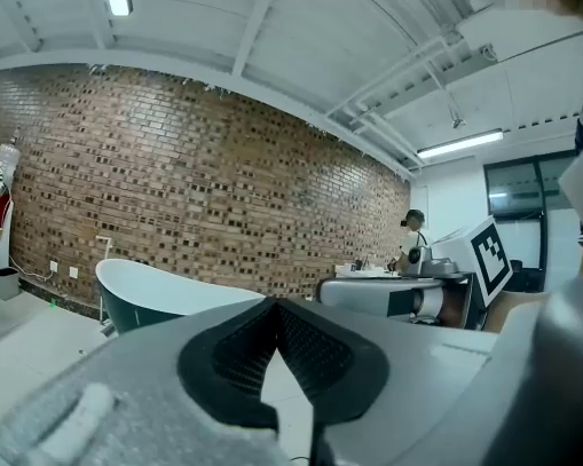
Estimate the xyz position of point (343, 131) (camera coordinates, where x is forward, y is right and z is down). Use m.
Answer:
(1.966, 0.680, -1.276)

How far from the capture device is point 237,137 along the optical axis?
1450 millimetres

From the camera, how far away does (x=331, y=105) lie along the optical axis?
193.3 cm

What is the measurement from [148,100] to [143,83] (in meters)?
0.237

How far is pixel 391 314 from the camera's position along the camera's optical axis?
12.2cm

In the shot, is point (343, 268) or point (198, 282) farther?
point (343, 268)

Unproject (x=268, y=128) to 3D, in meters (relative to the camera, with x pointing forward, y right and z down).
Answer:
(1.595, -0.221, -1.076)

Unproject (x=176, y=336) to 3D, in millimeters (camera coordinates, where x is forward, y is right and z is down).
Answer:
(64, -51, 49)

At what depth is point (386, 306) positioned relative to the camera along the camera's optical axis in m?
0.122

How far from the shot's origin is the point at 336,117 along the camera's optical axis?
202.9cm

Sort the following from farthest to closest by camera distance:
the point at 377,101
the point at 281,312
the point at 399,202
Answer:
the point at 399,202 → the point at 377,101 → the point at 281,312

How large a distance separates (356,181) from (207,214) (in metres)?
1.881

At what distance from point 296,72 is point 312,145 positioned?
0.876 meters

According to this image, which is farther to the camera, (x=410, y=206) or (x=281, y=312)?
(x=410, y=206)

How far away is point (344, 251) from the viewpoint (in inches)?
84.47

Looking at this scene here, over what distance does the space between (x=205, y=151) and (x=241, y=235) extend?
0.827m

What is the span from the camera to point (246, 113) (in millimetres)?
1472

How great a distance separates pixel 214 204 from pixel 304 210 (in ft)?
2.992

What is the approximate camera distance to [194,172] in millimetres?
1293

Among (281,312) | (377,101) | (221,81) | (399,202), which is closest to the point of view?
(281,312)

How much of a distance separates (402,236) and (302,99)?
269.7cm

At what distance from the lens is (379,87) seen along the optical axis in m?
1.309
